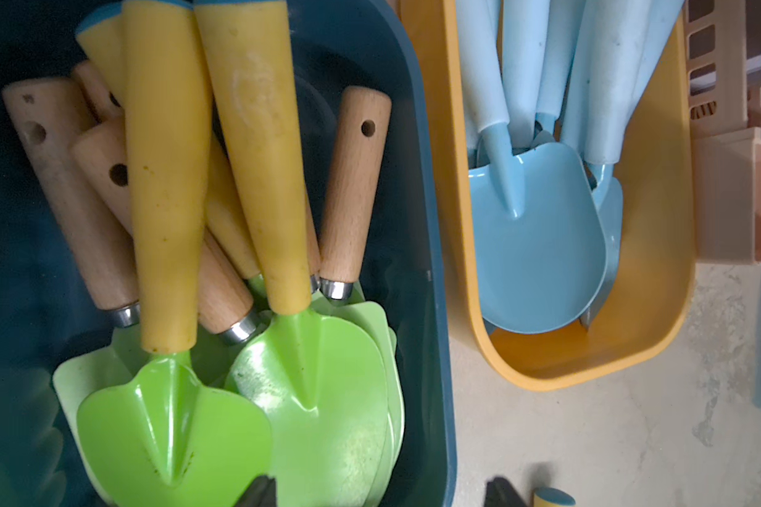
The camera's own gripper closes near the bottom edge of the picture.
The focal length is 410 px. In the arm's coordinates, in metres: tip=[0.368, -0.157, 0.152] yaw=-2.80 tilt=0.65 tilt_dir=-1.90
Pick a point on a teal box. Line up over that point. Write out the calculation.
Teal box: at (443, 351)
Where the gripper would land: (296, 394)
Offset right in the picture ≈ 0.055 m
Offset up in the picture ≈ 0.018 m
Picture right, in the arm's axes = (cos(yaw), sin(yaw)) = (cos(-2.80), sin(-2.80)) = (-0.942, -0.335)
Picture up, in the arm's axes = (-sin(yaw), cos(yaw)) = (0.335, -0.942)
Move = offset right × picture right + offset up × picture up = 0.055 × (-0.942, -0.335) + 0.018 × (0.335, -0.942) = (-0.046, -0.035) m
New position = tip + move = (0.368, -0.157) + (-0.046, -0.035) = (0.322, -0.192) m
Distance to move = √((-0.046)² + (-0.035)²) = 0.058 m
Lined up to begin with (within 0.02 m)? 0.058 ≥ 0.02, so no
